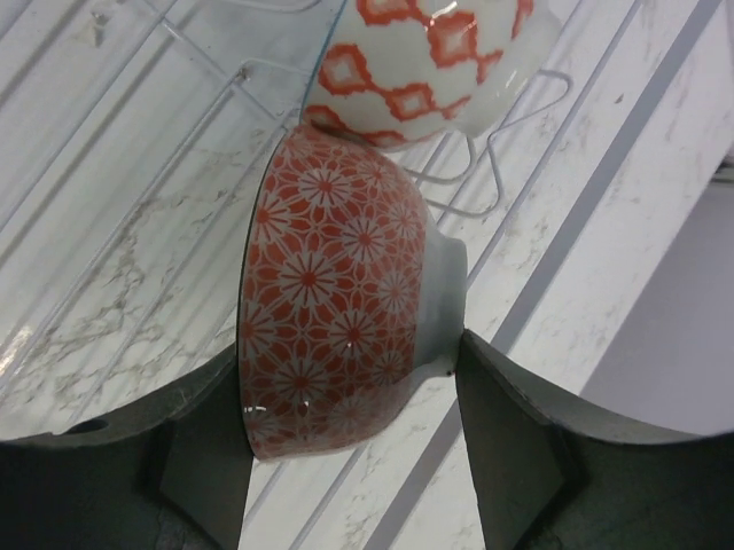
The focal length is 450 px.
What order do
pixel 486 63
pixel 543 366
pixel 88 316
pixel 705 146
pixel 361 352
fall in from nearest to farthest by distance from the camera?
pixel 361 352
pixel 486 63
pixel 88 316
pixel 543 366
pixel 705 146

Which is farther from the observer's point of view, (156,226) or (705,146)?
(705,146)

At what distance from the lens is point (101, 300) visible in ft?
0.652

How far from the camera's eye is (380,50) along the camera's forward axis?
12.2 centimetres

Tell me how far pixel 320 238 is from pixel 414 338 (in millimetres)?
36

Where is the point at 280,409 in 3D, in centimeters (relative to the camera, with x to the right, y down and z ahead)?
(-2.1, 3.3, 11.0)

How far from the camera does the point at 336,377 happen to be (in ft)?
0.359

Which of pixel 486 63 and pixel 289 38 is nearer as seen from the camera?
pixel 486 63

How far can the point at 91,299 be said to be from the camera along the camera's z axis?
0.196 m

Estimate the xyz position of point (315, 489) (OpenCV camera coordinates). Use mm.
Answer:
(-34, 147, 306)

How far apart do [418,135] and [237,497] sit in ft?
0.400

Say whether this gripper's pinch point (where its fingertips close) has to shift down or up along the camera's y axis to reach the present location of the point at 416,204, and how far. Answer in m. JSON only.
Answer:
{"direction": "up", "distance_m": 0.042}

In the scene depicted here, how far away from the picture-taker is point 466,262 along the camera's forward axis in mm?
139

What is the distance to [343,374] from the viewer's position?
11.0 cm

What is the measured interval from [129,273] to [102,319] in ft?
0.078

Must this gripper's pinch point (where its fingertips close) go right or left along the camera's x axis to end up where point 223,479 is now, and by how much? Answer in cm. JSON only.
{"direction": "left", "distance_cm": 3.0}

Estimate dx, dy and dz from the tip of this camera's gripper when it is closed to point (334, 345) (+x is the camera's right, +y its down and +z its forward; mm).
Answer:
(-5, -4, -41)

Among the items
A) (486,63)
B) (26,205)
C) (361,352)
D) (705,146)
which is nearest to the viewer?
(361,352)

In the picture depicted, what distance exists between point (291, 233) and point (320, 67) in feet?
0.172

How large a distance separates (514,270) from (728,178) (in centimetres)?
42.0

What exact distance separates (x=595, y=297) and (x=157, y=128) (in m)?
0.420

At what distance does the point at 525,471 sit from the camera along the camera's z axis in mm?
81

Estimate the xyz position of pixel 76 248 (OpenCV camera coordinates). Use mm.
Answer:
(-122, -12, 188)

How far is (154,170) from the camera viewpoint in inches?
7.71

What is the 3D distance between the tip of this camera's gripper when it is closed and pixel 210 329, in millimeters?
113

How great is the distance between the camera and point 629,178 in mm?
421

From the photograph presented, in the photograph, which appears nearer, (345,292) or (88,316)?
(345,292)
